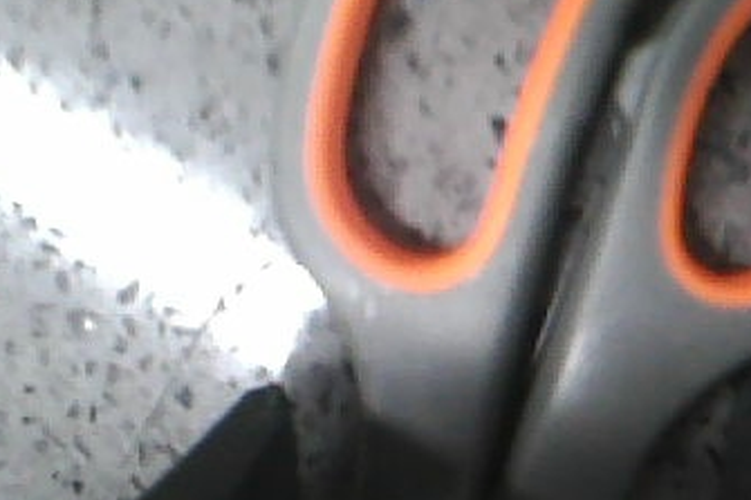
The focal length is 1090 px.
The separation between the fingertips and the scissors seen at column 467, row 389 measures 1 centimetre.
